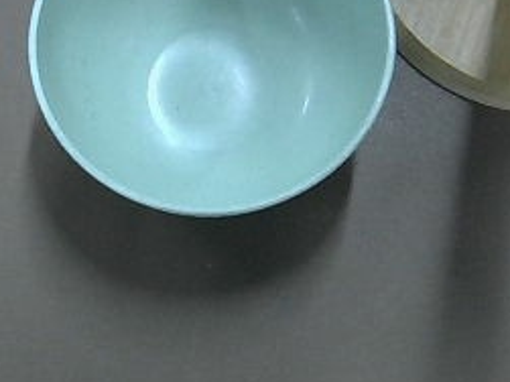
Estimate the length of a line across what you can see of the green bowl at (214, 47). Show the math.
True size ≈ 13.3 cm
Opposite edges: (29, 44), (395, 44)
Apparent size = 395 − 29 = 366 px
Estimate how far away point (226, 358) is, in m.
0.37
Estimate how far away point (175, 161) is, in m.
0.38
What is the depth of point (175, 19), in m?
0.39
